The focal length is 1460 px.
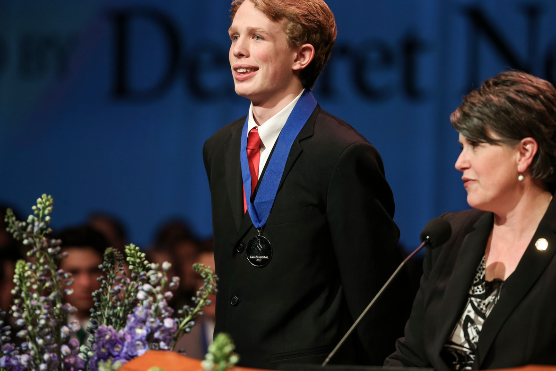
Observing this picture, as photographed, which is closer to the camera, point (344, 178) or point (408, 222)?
point (344, 178)

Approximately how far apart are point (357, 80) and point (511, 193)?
529cm

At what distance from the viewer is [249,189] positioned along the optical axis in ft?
15.3

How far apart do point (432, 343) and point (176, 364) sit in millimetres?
1034

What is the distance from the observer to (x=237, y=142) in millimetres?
4987

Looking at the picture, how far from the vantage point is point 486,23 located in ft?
29.1

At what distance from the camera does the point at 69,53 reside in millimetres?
9568

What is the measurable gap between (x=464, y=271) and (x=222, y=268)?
3.70ft

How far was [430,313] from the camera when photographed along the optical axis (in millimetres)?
3849

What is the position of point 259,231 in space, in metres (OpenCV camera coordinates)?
(-0.06, 0.15, 4.59)

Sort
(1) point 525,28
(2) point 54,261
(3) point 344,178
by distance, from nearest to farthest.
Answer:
(2) point 54,261 → (3) point 344,178 → (1) point 525,28

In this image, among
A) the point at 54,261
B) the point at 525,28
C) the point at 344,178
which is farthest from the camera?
the point at 525,28

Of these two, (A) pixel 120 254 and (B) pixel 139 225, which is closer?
(A) pixel 120 254

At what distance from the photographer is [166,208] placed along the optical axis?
9371 mm

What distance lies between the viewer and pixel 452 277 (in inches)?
152

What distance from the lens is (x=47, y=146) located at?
9639mm

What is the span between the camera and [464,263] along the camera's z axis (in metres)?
3.84

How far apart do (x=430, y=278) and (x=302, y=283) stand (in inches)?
22.5

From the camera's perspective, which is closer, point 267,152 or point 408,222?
point 267,152

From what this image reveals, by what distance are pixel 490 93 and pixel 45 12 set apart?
6.33 meters

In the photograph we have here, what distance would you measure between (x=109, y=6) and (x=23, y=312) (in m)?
6.71

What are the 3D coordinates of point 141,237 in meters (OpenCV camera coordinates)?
(-0.86, 0.33, 9.21)

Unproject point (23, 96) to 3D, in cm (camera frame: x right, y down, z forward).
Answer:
(-171, -60, 977)
